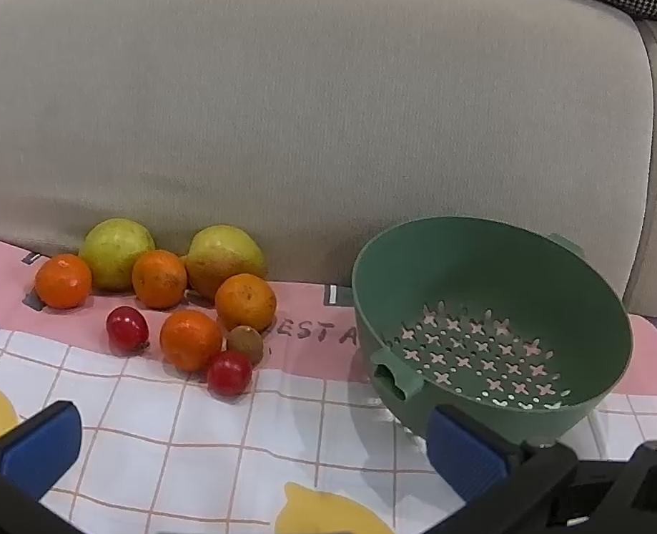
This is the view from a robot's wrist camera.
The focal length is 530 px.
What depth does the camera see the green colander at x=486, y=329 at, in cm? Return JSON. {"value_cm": 41.2}
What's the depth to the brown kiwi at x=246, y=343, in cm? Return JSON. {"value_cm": 34.9}
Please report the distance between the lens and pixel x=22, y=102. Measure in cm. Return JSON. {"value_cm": 39.7}
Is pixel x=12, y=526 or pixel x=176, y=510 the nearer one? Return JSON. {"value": "pixel x=12, y=526"}
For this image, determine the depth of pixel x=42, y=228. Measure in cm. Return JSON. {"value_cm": 42.5}
